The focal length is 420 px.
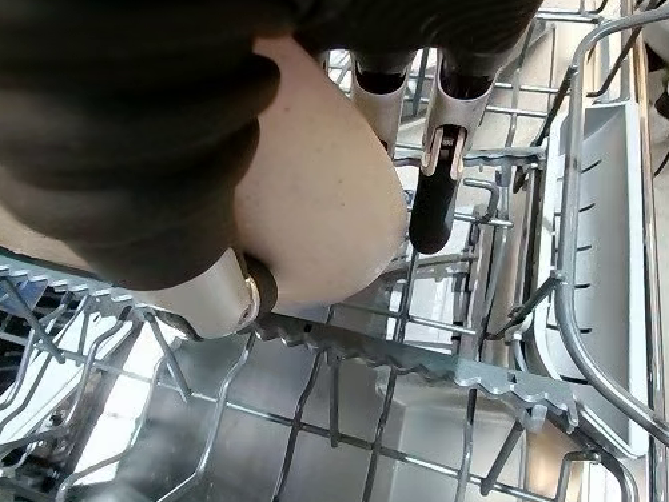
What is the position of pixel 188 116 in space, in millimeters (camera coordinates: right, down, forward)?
(-20, -18, 57)

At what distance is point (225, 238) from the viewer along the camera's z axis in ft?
0.29

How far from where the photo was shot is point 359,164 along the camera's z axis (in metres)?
0.11

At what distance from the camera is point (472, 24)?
78 millimetres

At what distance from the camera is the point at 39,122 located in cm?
5.3

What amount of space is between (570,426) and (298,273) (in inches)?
4.07

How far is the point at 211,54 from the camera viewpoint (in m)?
0.06

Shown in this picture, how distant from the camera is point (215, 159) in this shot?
6.4 cm

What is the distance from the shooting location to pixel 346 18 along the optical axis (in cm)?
7.2

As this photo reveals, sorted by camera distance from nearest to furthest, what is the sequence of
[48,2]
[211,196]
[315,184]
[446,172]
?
[48,2]
[211,196]
[315,184]
[446,172]

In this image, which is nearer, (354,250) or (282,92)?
(282,92)

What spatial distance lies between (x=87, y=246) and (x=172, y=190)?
0.02 m

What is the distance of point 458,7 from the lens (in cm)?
7.3

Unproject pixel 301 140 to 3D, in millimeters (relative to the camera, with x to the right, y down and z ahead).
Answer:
(-7, -24, 95)

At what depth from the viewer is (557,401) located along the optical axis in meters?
0.14

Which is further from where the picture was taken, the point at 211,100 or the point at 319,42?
the point at 319,42

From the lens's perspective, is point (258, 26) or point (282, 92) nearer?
point (258, 26)

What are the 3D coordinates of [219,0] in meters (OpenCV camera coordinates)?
(-0.013, -0.029, 0.051)

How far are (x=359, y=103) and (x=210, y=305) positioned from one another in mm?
84

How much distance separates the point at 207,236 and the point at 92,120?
2.8 centimetres

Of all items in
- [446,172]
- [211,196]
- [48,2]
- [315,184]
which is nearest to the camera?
[48,2]

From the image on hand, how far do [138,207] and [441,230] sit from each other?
0.13 m

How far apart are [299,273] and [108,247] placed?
0.220 feet
